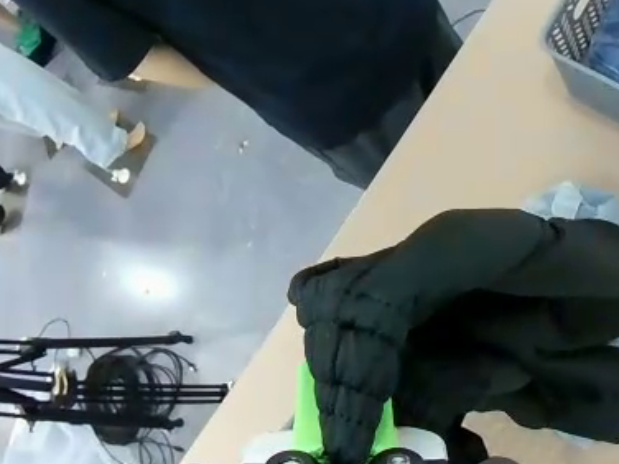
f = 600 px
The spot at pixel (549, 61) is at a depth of 0.68 m.
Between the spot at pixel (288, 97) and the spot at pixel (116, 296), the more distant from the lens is the spot at pixel (116, 296).
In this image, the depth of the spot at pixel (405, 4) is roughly 0.79 m.
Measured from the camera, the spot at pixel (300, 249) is 1.88 m away.
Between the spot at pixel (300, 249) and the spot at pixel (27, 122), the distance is 1.05 m.
